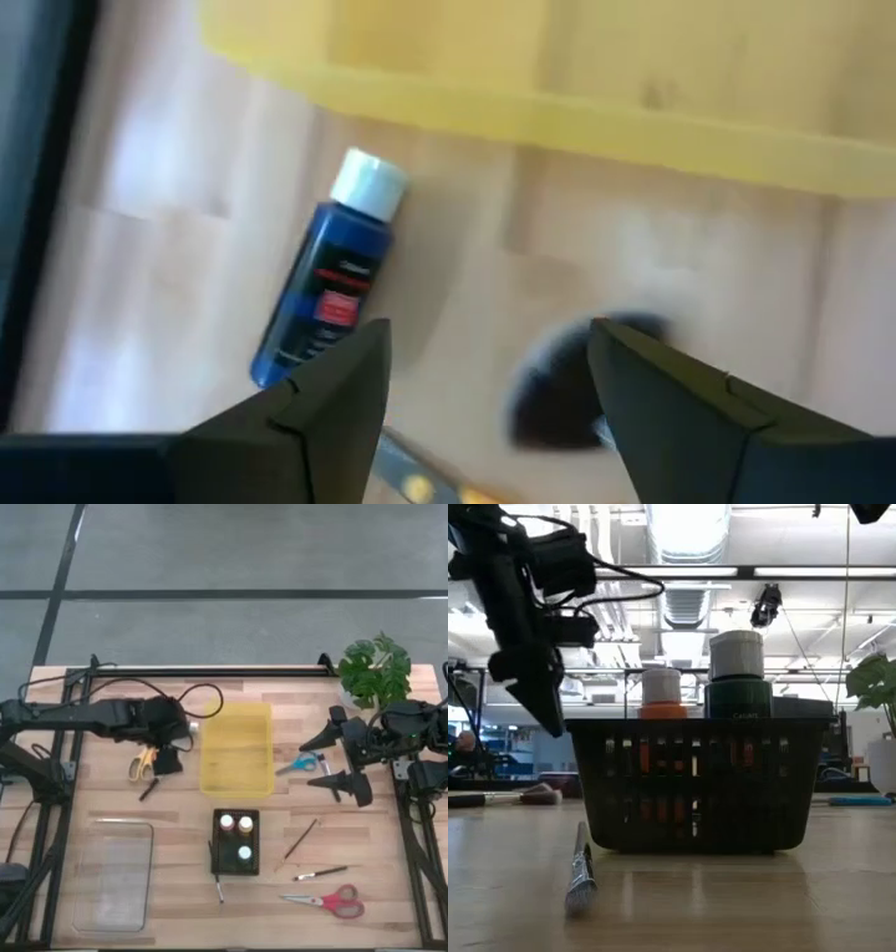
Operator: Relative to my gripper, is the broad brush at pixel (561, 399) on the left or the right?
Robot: Right
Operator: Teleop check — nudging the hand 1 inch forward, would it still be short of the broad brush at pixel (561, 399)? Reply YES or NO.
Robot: YES
